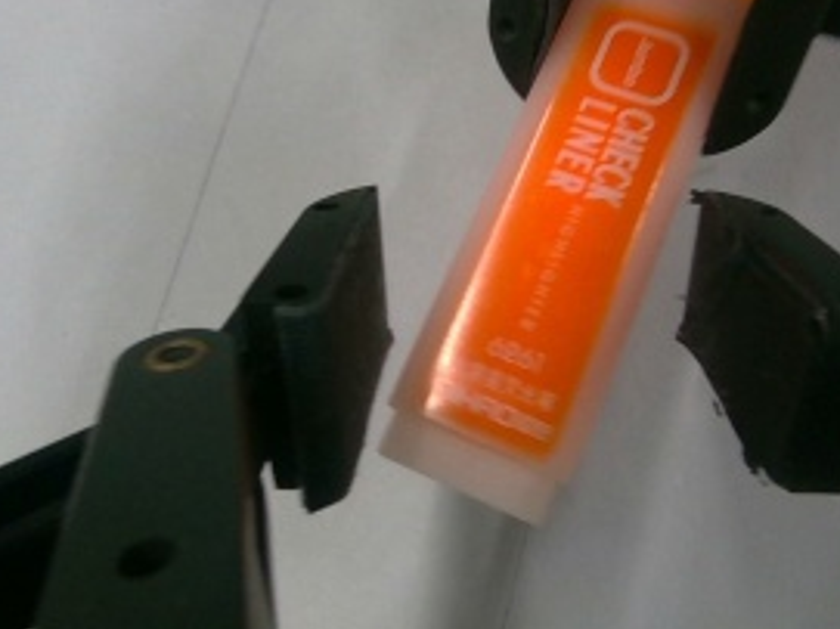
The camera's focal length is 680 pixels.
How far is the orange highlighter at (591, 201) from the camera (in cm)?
8.8
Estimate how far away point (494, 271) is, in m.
0.09
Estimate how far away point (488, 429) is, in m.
0.08
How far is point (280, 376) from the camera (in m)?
0.08
